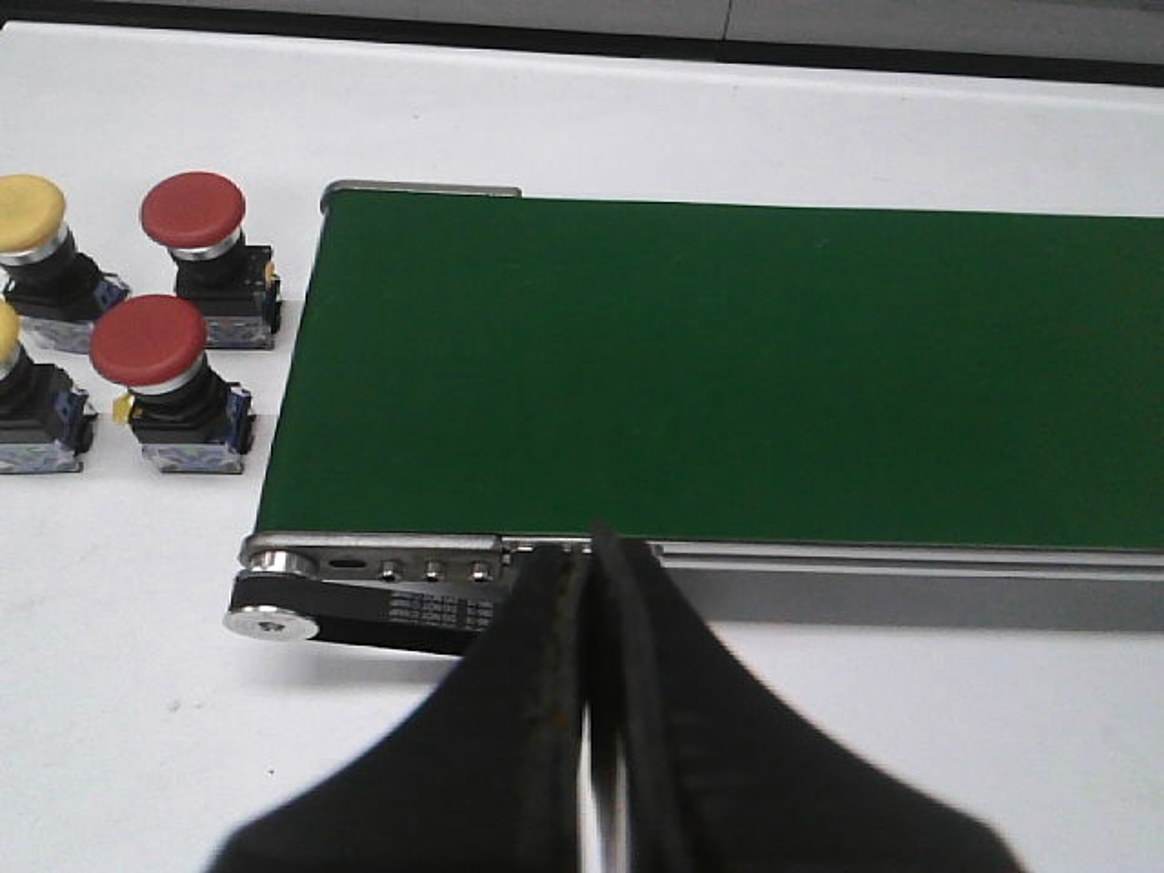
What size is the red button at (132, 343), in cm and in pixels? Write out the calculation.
True size ≈ 3.7 cm
Edge pixels: (90, 343), (204, 343)
Size in pixels = 204 − 90 = 114 px
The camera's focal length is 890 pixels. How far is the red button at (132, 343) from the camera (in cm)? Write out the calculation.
Depth = focal length × true size / size in pixels = 890 × 3.7 / 114 = 28.9 cm
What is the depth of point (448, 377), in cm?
31.4
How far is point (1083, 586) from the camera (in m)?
0.357
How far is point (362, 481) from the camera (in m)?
0.289
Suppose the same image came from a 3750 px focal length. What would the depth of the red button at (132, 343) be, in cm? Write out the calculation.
Depth = focal length × true size / size in pixels = 3750 × 3.7 / 114 = 121.7 cm
